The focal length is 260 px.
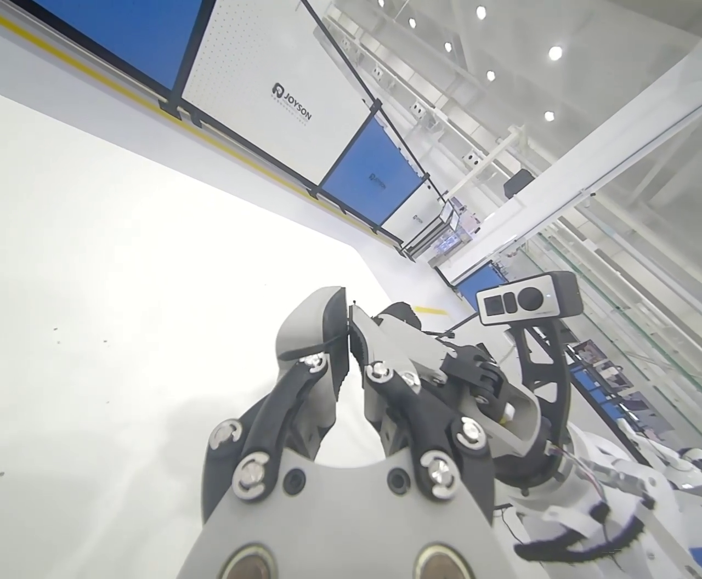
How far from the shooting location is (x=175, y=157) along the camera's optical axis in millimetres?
1381

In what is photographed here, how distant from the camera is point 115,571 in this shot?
5.06 inches

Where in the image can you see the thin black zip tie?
(350, 314)

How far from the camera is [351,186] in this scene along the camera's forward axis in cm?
269.7

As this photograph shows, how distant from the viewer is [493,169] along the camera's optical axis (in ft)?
14.21

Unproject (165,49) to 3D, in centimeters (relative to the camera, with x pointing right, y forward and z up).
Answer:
(-104.3, 137.7, 149.8)

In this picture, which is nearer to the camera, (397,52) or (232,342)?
(232,342)

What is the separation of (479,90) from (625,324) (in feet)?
15.54

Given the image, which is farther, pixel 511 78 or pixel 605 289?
pixel 605 289

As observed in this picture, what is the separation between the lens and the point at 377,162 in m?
2.56

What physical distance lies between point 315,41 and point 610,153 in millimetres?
3023

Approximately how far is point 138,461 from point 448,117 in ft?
20.52

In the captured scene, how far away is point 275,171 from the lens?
2.21 m

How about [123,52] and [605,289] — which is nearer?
[123,52]

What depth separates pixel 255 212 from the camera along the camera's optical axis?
18.34 inches

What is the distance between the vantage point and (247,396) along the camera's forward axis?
0.25 metres

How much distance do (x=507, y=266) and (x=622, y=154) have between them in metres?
2.39

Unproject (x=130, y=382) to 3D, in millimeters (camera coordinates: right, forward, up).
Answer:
(-167, 192, -59)
